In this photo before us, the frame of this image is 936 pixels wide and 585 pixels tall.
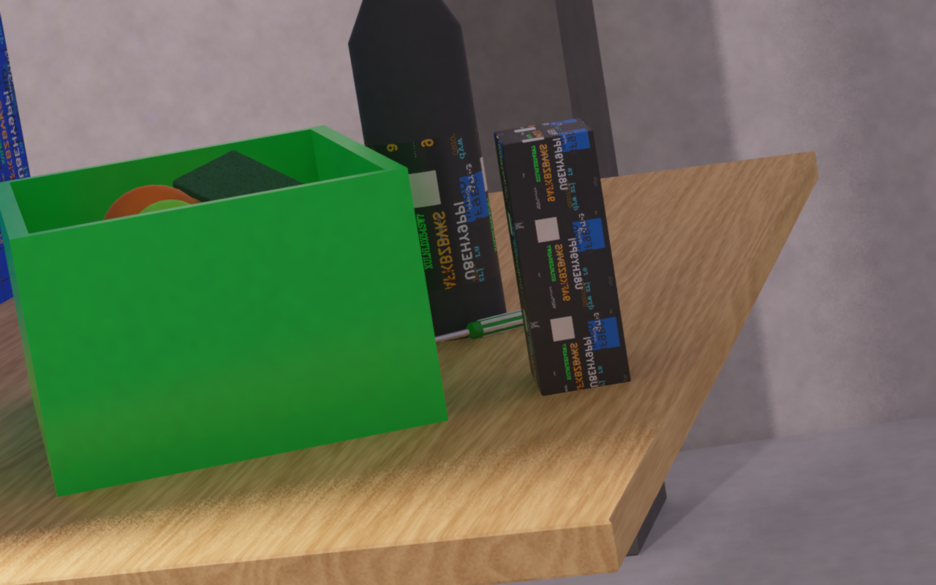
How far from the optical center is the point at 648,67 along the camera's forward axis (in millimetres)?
5434

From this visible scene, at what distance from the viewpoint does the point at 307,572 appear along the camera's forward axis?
1590 millimetres

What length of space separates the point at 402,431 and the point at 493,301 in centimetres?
33.1

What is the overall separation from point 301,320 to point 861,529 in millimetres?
3065

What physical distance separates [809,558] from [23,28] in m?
1.896

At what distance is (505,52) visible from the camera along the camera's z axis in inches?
185.99

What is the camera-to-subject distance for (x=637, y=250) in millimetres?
2452

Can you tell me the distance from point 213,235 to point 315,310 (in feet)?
0.272

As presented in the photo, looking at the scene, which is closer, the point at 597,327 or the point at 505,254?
the point at 597,327

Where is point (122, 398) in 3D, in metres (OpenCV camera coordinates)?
(-0.223, 0.069, 1.833)

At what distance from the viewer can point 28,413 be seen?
2.143 meters

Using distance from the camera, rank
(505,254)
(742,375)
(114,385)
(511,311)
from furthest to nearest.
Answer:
1. (742,375)
2. (505,254)
3. (511,311)
4. (114,385)

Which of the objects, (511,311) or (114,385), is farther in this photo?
(511,311)

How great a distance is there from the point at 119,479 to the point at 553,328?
30.4cm

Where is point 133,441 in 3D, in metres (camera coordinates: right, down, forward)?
(-0.216, 0.096, 1.838)

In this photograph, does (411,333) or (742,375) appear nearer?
(411,333)

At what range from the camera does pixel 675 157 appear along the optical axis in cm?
546.1

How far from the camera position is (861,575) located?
4.516 metres

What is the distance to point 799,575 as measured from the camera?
457.6 cm

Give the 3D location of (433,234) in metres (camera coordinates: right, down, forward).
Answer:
(-0.026, -0.044, 2.151)

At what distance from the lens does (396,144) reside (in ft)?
7.034

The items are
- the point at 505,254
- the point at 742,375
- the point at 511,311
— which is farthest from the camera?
the point at 742,375

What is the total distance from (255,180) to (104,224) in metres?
0.276
